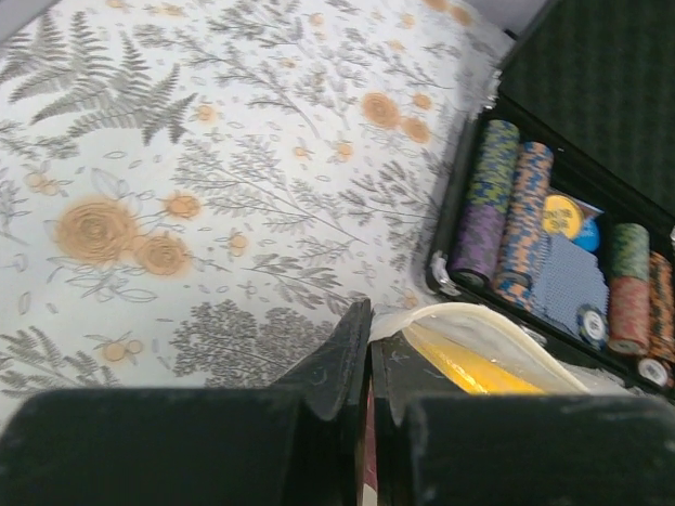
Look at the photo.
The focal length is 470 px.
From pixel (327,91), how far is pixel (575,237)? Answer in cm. 29.6 centimetres
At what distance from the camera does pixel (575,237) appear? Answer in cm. 47.4 centimetres
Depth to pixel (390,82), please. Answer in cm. 45.9 centimetres
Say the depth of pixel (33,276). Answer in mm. 286 millimetres
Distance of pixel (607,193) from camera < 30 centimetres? no
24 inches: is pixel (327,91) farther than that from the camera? no
